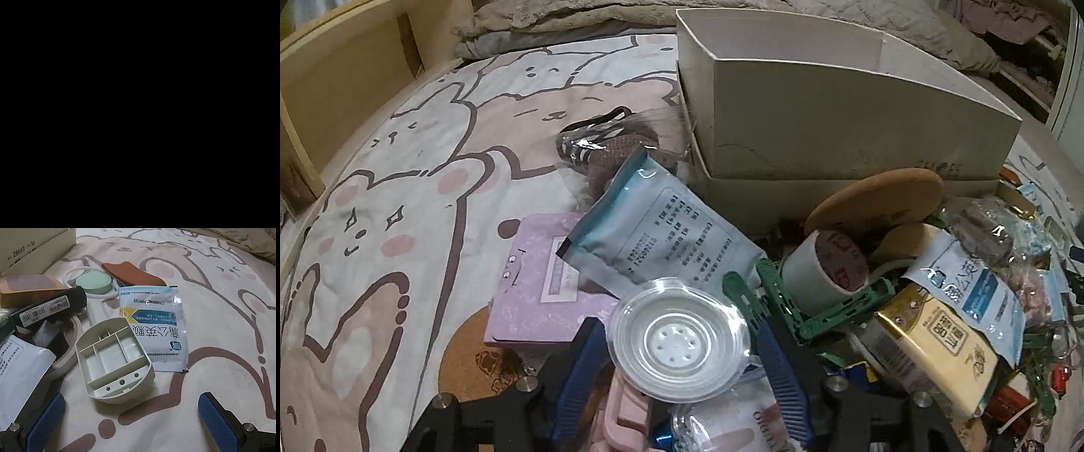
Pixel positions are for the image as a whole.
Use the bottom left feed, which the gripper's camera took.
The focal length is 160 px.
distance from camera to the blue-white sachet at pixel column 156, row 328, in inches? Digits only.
5.9
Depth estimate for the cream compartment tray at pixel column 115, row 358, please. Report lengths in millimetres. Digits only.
115
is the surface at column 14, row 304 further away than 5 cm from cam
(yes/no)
yes
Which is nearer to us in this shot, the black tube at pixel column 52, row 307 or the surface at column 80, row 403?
surface at column 80, row 403
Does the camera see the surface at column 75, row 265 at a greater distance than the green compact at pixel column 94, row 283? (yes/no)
yes
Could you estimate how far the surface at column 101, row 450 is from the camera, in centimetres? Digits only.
8.3
